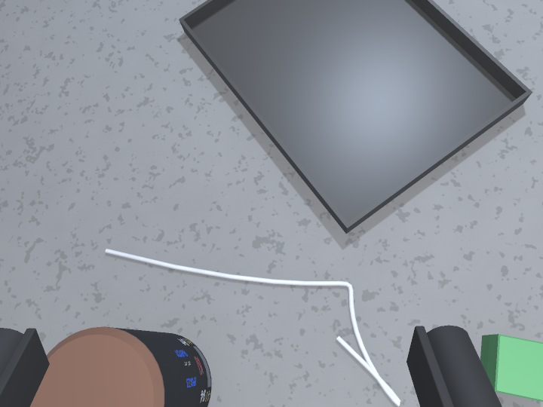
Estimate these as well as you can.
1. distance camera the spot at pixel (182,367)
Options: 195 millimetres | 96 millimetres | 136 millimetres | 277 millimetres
277 millimetres
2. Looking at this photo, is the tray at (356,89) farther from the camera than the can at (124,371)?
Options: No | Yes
Yes
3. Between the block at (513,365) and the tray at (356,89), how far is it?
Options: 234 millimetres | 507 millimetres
234 millimetres
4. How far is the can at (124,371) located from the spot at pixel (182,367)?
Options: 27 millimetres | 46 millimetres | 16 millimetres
46 millimetres
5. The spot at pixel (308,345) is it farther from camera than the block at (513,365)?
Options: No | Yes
Yes
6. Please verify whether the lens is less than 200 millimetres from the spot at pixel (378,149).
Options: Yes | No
No
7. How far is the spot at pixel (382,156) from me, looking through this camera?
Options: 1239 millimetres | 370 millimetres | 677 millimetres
370 millimetres
